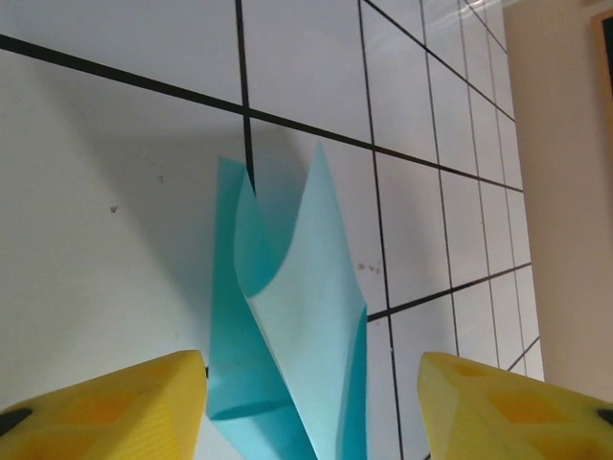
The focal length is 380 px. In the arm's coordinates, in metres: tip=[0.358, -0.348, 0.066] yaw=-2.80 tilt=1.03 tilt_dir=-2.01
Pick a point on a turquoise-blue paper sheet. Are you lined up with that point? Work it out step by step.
Turquoise-blue paper sheet: pixel (261, 397)
Going straight down, the gripper lands at: (188, 352)
Error right in the picture: about 0.033 m
Error up in the picture: about -0.019 m
Picture right, in the arm's axes = (cos(yaw), sin(yaw)) = (cos(-2.80), sin(-2.80)) = (-0.942, -0.335)
Picture up, in the arm's axes = (-sin(yaw), cos(yaw)) = (0.335, -0.942)
Move = error right * picture right + error up * picture up = 0.033 * (-0.942, -0.335) + (-0.019) * (0.335, -0.942) = (-0.037, 0.007) m
Goal = tip + move = (0.358, -0.348) + (-0.037, 0.007) = (0.321, -0.341) m
Length of the move = sqrt((-0.037)^2 + 0.007^2) = 0.038 m
Lined up (within 0.02 m)? 0.038 >= 0.02, so no
